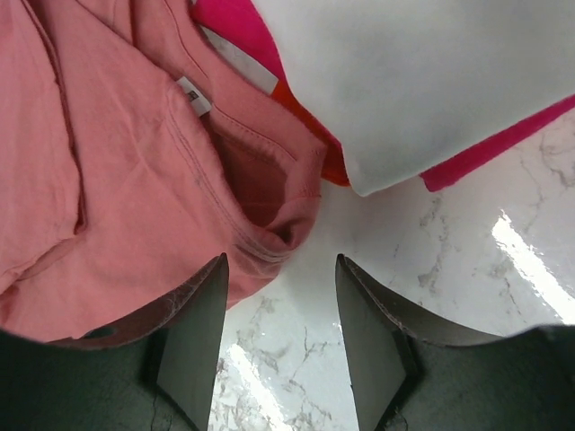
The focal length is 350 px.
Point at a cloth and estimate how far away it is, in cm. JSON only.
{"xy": [410, 81], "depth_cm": 6.7}
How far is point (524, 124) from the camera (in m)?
0.082
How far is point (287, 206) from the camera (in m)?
0.160
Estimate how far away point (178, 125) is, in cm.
18.3
